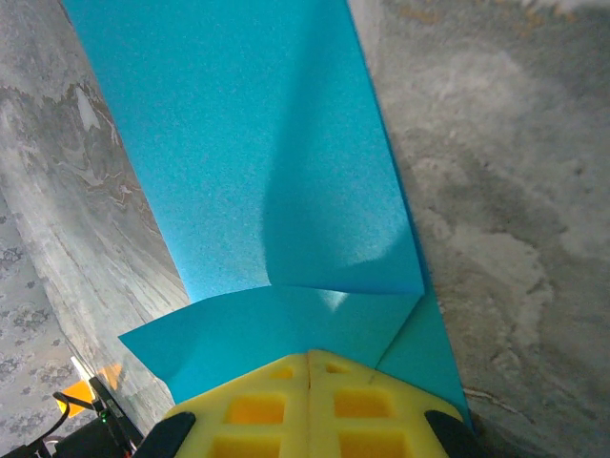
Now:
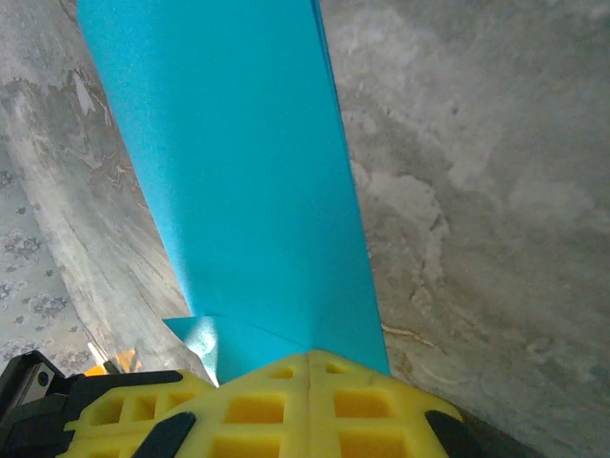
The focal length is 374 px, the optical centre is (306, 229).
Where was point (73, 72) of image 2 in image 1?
[76, 86]
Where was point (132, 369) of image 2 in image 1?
[119, 384]
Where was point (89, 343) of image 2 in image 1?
[72, 357]
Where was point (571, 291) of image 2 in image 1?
out of view
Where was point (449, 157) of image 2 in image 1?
[564, 220]
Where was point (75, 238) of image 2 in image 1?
[64, 252]
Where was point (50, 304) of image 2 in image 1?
[30, 317]
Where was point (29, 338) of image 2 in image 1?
[8, 353]
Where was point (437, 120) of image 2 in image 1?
[552, 179]
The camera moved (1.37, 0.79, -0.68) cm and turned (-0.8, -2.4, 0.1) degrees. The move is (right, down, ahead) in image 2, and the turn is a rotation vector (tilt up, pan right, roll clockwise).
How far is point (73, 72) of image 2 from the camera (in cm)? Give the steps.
Match in image 1: (76, 86)
Lens distortion: small
With the camera's turn undone = (76, 86) rotated by (0.8, 2.4, -0.1) degrees = (96, 84)
Disparity in x = 96 - 73 = 23 px
Pixels from centre = 96 - 306 = -210 px
Depth = (focal length * move right - pixels from centre * move ahead) / disparity = (374 * 1.37 - (-210) * (-0.68)) / 23 = (512.38 - 142.8) / 23 = 369.58 / 23 = 16.1 cm
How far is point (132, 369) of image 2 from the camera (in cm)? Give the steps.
Match in image 1: (119, 384)
Lens distortion: small
With the camera's turn undone = (119, 384) rotated by (0.8, 2.4, -0.1) degrees = (139, 375)
Disparity in x = 139 - 132 = 7 px, too small to triangulate
Depth by eye: about 37.6 cm
